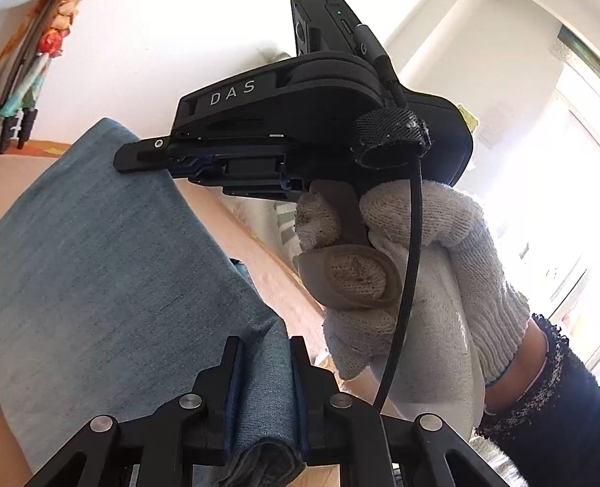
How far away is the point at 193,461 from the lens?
5.6 centimetres

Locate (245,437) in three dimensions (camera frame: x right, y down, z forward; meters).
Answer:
(-0.014, 0.054, 0.069)

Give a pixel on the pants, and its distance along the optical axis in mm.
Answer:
[104,262], 136 mm

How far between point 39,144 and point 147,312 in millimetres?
502

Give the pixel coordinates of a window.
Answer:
(582, 238)

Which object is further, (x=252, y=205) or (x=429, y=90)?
(x=429, y=90)

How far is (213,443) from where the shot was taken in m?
0.058

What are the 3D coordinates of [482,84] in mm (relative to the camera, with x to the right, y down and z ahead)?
(1035, -897, 1238)

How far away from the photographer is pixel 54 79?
0.320 metres

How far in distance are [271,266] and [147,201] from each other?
443 mm

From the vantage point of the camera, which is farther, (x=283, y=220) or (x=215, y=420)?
(x=283, y=220)

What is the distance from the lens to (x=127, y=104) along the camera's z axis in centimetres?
50.0

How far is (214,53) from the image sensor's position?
57.9cm

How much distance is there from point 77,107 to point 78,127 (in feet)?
0.156

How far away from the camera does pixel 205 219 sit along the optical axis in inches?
21.62

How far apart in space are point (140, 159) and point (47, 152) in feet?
1.369

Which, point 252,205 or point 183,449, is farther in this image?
point 252,205

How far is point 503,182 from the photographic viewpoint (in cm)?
138.2

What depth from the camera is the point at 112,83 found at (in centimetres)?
43.4
